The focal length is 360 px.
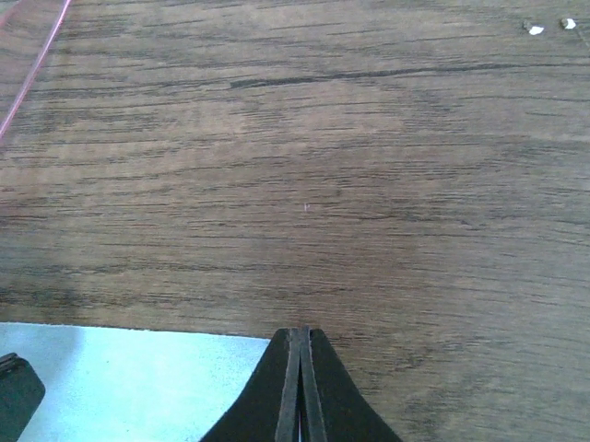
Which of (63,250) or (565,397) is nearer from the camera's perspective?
(565,397)

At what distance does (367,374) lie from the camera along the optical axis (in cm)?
9.6

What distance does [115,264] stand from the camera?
0.107m

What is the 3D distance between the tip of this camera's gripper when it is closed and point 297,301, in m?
0.013

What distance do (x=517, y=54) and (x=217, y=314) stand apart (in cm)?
10.8

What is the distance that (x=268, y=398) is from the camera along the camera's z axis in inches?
2.38

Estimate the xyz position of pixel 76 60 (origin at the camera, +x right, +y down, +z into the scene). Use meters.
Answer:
(-0.068, -0.051, 0.112)

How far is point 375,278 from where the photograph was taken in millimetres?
97

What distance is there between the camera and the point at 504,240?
9.3 cm

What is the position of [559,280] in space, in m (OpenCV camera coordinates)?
(0.068, 0.015, 0.090)

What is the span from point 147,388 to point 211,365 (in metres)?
0.021

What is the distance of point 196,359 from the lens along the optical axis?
0.103 m

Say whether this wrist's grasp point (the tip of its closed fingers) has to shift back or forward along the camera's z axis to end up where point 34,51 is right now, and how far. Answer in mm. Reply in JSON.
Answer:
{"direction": "forward", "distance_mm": 19}

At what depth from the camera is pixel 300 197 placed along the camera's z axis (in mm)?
100

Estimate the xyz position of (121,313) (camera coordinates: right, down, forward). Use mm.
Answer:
(-51, 28, 107)

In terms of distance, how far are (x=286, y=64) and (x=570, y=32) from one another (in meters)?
0.074

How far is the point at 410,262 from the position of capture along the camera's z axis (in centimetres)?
9.6

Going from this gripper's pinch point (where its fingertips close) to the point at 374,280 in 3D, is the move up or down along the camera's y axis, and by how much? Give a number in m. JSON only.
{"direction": "up", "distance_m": 0.018}

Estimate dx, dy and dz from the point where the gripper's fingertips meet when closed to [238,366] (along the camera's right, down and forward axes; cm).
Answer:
(-1.7, 0.6, 0.6)

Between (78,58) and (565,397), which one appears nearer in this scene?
(565,397)

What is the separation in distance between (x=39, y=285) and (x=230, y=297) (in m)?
0.062

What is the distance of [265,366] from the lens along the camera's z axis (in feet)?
0.233

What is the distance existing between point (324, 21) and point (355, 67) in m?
0.016

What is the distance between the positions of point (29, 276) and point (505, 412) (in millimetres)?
142
